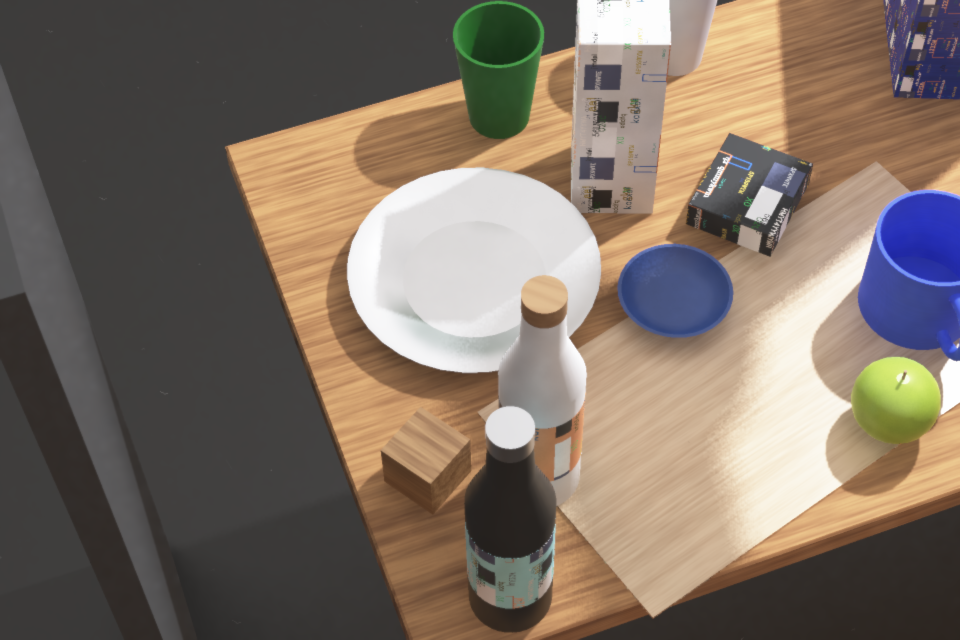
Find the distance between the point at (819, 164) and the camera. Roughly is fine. 147 cm
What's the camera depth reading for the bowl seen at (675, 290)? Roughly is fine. 139 cm
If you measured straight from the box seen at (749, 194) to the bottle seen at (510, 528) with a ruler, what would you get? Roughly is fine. 43 cm
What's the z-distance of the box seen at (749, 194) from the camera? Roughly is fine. 141 cm
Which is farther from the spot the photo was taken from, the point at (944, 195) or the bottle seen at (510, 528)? The point at (944, 195)
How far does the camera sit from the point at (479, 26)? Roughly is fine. 145 cm
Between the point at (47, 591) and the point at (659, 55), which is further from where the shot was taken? The point at (47, 591)
